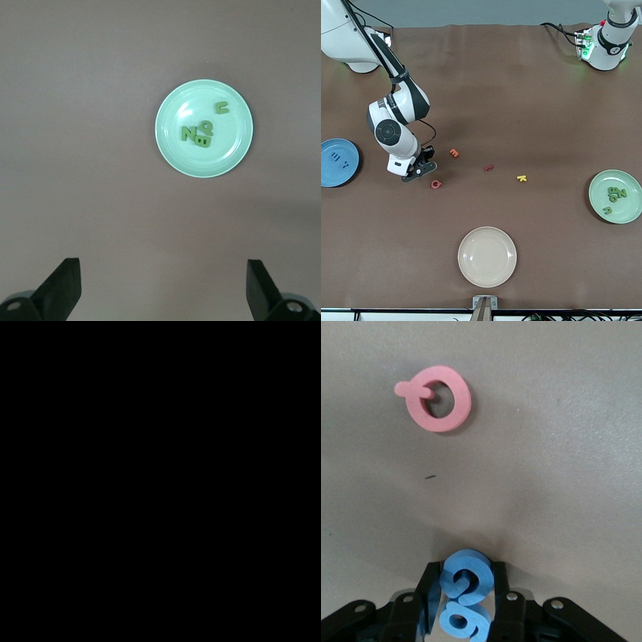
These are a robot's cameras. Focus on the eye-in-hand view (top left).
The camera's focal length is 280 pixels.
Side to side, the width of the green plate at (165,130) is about 0.202 m.
